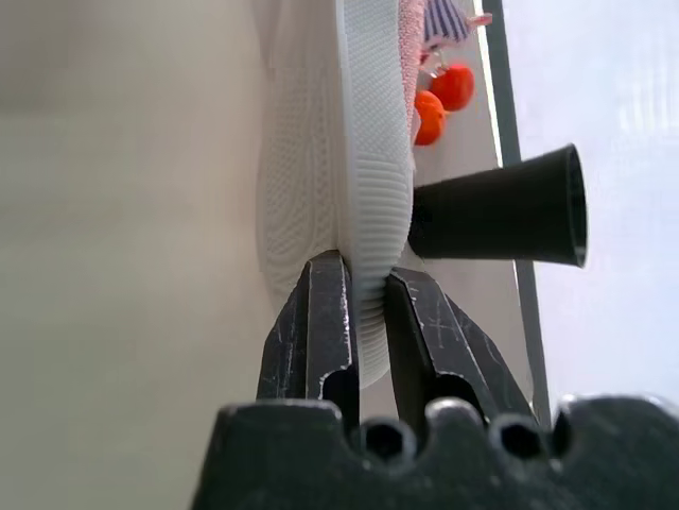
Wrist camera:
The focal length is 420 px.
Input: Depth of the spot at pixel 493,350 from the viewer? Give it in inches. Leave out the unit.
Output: 2.6
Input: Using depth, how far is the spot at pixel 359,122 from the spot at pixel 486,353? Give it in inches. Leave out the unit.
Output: 2.1
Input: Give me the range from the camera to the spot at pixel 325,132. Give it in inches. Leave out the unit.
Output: 3.9
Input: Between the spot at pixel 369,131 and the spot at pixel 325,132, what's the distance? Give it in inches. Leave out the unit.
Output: 0.5
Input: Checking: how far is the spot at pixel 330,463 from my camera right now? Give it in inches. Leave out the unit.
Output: 2.0
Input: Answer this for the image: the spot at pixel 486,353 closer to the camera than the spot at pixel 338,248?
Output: yes
